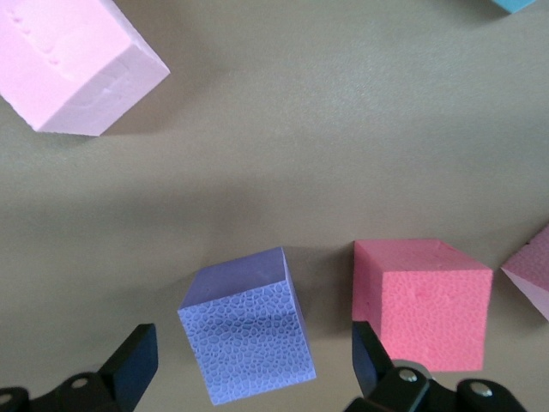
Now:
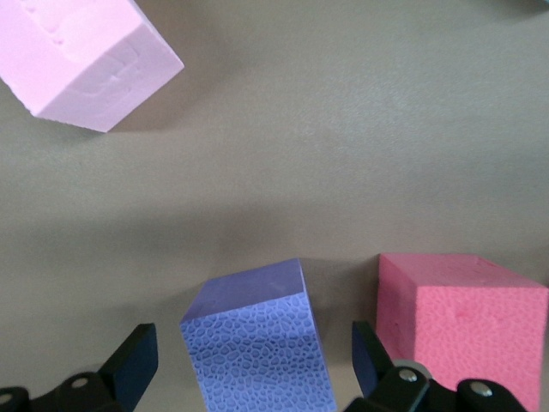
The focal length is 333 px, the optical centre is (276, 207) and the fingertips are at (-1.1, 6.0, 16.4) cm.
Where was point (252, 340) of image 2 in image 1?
[242, 322]
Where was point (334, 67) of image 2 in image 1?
[311, 71]
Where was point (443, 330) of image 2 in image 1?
[405, 307]
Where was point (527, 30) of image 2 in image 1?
[485, 35]
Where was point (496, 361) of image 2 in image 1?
[448, 331]
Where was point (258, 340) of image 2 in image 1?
[247, 322]
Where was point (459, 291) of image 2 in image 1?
[418, 275]
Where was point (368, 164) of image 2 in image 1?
[343, 160]
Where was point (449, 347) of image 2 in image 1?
[410, 321]
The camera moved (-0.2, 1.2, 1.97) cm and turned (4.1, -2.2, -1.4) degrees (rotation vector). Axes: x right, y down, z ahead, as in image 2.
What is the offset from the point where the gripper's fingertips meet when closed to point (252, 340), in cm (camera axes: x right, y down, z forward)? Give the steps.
Same point in image 1: (242, 322)
Lens distortion: small
With the camera's turn undone = (242, 322) rotated by (-4.1, 2.2, 1.4) degrees = (251, 348)
Parallax in y = 348 - 340 = 8 px, too small to triangulate
Depth: about 15.0 cm
Right of the camera = (x - centre x) * depth / focal length = (252 - 276) * 15.0 / 333 = -1.1 cm
Down from the camera = (y - centre y) * depth / focal length = (340 - 207) * 15.0 / 333 = 6.0 cm
From the fingertips = (right, down, depth) - fingertips = (-1.1, 6.0, 15.0) - (-1.1, 6.0, 16.4) = (0.0, 0.0, -1.4) cm
Between the fingers? yes
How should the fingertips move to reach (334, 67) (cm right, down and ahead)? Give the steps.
Same point in image 1: (311, 71)
Lens distortion: small
With the camera's turn undone = (311, 71) rotated by (-4.1, 2.2, 1.4) degrees = (326, 98)
Parallax in y = 98 - 67 = 31 px
Pixels from centre = 98 - 207 = -109 px
Depth = (focal length * move down - pixels from centre * move ahead) / parallax = (333 * 1.2 - (-109) * 1.97) / 31 = (399.6 - (-214.73)) / 31 = 614.33 / 31 = 19.8 cm
Right of the camera = (x - centre x) * depth / focal length = (334 - 276) * 19.8 / 333 = 3.4 cm
Down from the camera = (y - centre y) * depth / focal length = (67 - 207) * 19.8 / 333 = -8.3 cm
From the fingertips = (right, down, depth) - fingertips = (3.4, -8.3, 19.8) - (-1.1, 6.0, 16.4) = (4.5, -14.3, 3.4) cm
Between the fingers? no
